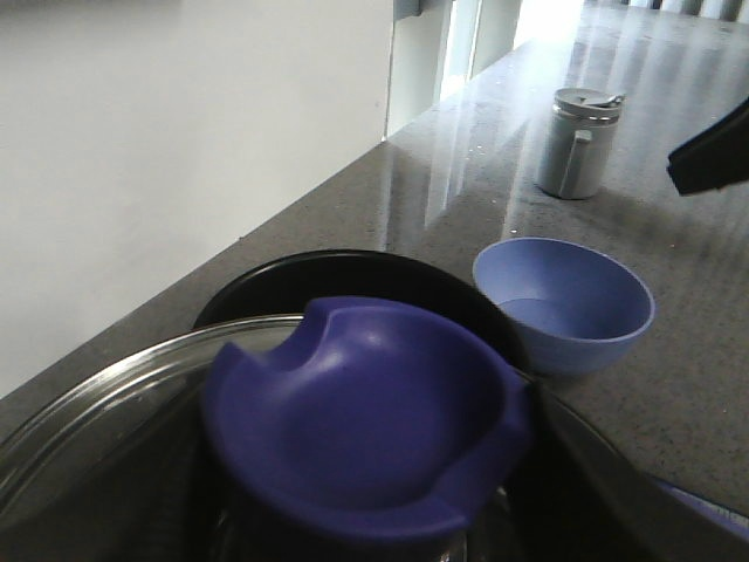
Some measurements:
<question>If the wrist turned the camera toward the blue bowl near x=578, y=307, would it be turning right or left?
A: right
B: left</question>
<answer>A</answer>
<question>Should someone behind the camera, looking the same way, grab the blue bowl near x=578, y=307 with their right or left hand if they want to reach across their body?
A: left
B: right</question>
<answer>A</answer>
